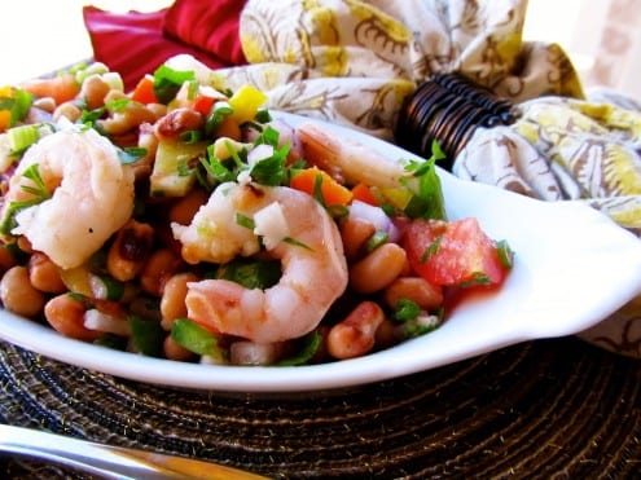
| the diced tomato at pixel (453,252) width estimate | 0.02 metres |
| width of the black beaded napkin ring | 0.03 metres |
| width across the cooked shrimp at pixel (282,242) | 0.04 metres |
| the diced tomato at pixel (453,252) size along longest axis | 0.03 metres |
